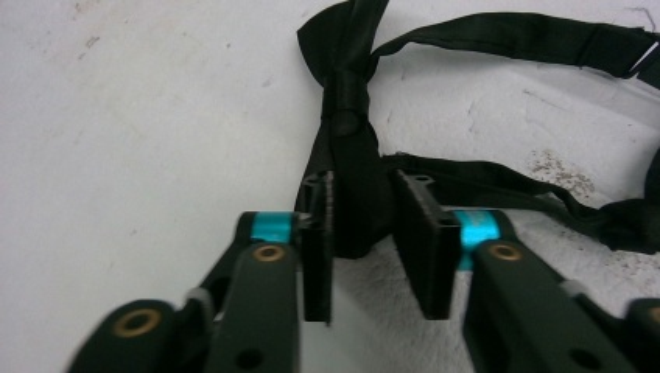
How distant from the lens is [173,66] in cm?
15.9

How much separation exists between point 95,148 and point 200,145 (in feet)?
0.18

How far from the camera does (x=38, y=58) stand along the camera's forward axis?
184 millimetres

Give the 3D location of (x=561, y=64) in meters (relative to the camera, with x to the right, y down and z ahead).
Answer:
(0.081, -0.043, 0.117)

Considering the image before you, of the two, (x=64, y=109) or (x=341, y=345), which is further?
(x=64, y=109)

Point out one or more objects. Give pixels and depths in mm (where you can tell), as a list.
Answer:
- strap (528, 36): 117 mm
- bow tie (347, 94)

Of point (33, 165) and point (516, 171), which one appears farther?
point (33, 165)

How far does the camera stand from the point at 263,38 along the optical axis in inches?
5.98

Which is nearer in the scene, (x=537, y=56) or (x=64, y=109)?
(x=537, y=56)

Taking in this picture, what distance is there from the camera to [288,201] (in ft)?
0.41

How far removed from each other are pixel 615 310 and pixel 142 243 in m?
0.16

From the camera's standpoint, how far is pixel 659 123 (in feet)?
0.34

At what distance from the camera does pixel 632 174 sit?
10.2cm

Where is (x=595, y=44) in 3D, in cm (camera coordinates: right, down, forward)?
(8.7, -4.7, 11.0)

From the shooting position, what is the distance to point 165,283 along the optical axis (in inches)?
4.88

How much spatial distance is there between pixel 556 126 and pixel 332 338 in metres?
0.10

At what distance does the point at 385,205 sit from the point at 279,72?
0.284ft

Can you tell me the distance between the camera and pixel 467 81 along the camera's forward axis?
0.12 metres
